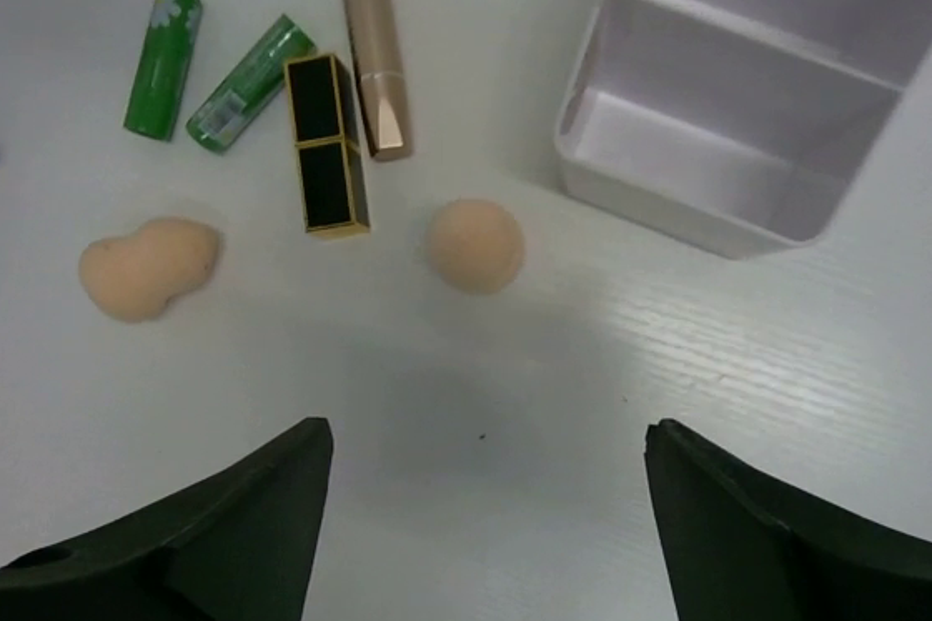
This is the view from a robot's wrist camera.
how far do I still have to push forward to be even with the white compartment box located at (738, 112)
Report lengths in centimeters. 14.2 cm
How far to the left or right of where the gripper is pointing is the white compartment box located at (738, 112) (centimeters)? right 9.4 cm
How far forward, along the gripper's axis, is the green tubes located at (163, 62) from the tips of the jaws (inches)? 7.9 in
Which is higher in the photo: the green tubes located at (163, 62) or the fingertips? the green tubes located at (163, 62)
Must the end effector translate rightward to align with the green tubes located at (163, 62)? no
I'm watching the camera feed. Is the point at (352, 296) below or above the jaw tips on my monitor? above
